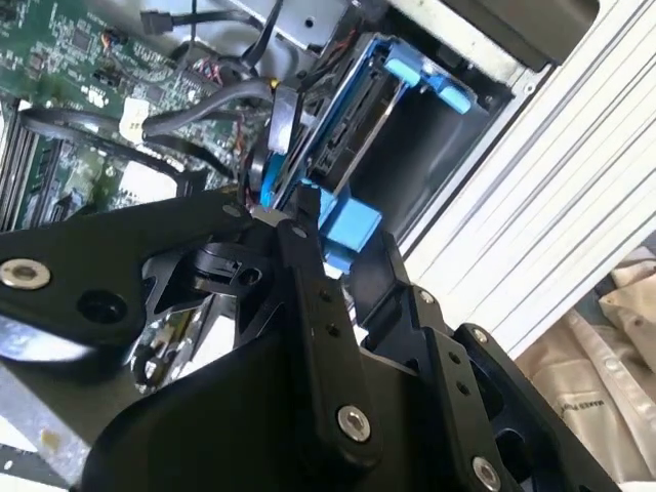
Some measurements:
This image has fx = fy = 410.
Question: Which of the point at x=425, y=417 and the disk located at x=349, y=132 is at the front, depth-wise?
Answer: the point at x=425, y=417

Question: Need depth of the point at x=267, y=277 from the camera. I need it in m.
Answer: The point at x=267, y=277 sits about 0.104 m away.

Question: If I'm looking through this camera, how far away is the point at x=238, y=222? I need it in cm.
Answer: Looks like 10.2 cm.

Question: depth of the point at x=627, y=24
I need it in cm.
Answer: About 31.7 cm.

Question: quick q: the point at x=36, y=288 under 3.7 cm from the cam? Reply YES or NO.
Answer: NO

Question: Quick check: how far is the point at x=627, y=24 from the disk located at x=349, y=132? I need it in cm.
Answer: Straight line: 28.4 cm.

